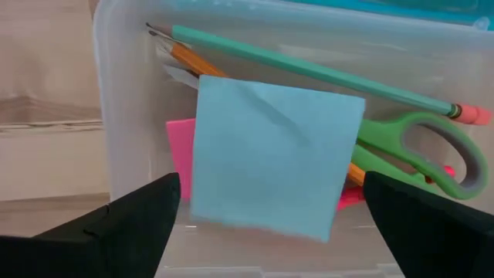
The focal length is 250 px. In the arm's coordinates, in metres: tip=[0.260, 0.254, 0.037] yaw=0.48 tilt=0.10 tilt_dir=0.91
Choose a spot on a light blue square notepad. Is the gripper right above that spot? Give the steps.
Light blue square notepad: pixel (275, 138)
Spot straight below the gripper: (271, 170)
Error right in the image ≈ 0.002 m
Error up in the image ≈ 0.016 m
Image right, in the arm's axes = (cos(yaw), sin(yaw)) = (cos(0.48), sin(0.48)) = (0.887, 0.462)
Image up, in the arm's axes = (-sin(yaw), cos(yaw)) = (-0.462, 0.887)
Move = error right * image right + error up * image up = 0.002 * (0.887, 0.462) + 0.016 * (-0.462, 0.887) = (-0.006, 0.015) m
Target = tip + move = (0.260, 0.254) + (-0.006, 0.015) = (0.254, 0.269) m
Length of the move = sqrt((-0.006)^2 + 0.015^2) = 0.016 m
Lined up (within 0.02 m)? 0.016 < 0.02, so yes
